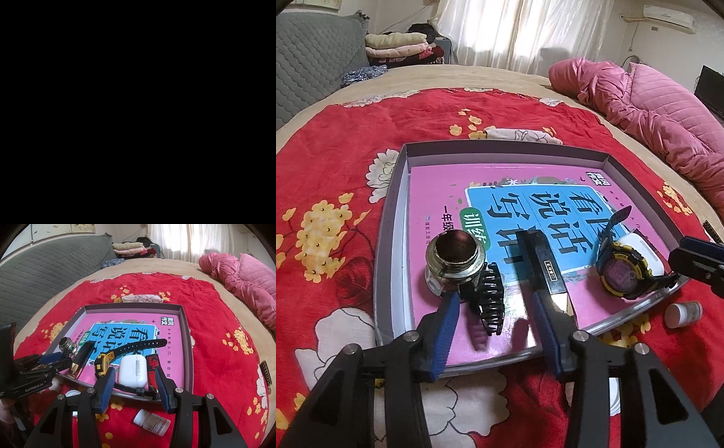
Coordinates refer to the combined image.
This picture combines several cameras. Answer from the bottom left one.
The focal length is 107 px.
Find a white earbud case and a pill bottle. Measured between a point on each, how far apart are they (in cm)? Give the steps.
White earbud case: pixel (133, 373), depth ~ 14.9 cm
Pill bottle: pixel (152, 422), depth ~ 10.6 cm
Gap in the image plane ~ 6.2 cm
Depth gap = 14.9 - 10.6 = 4.3 cm
Distance = sqrt(gap in the image plane**2 + depth gap**2) = sqrt(6.2**2 + 4.3**2) = 7.5 cm
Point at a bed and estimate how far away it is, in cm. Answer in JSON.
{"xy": [215, 320], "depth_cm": 24.2}
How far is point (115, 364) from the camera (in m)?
0.187
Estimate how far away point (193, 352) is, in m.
0.185
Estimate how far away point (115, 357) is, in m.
0.186
